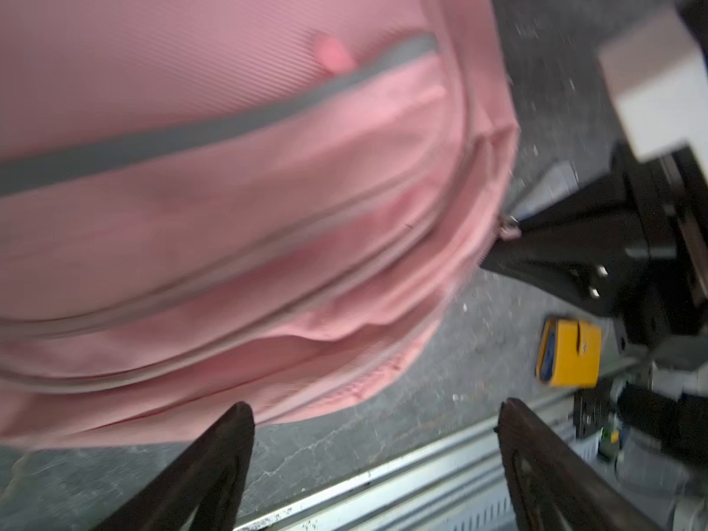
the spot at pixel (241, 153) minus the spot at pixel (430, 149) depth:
-30mm.
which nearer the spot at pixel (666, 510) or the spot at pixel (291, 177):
The spot at pixel (291, 177).
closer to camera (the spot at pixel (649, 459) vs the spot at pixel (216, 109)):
The spot at pixel (216, 109).
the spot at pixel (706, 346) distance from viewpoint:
117mm.
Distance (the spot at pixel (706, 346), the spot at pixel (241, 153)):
217mm.
